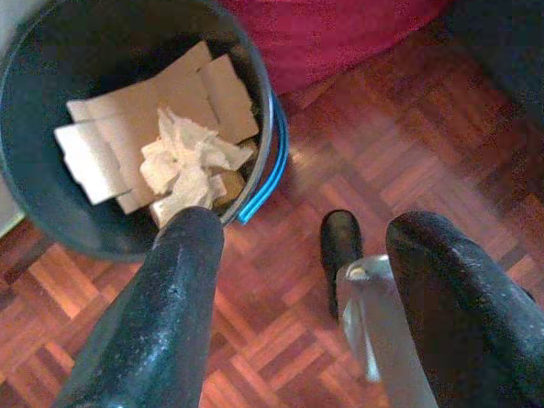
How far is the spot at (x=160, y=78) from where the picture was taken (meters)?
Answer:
around 0.507 m
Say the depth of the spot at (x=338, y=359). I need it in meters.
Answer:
around 0.646 m
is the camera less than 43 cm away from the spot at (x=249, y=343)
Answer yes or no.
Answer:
no
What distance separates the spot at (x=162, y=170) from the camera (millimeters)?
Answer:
around 509 mm
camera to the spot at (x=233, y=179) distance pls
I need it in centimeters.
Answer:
around 49.8 cm
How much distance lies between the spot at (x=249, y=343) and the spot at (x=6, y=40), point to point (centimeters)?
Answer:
around 55.2 cm
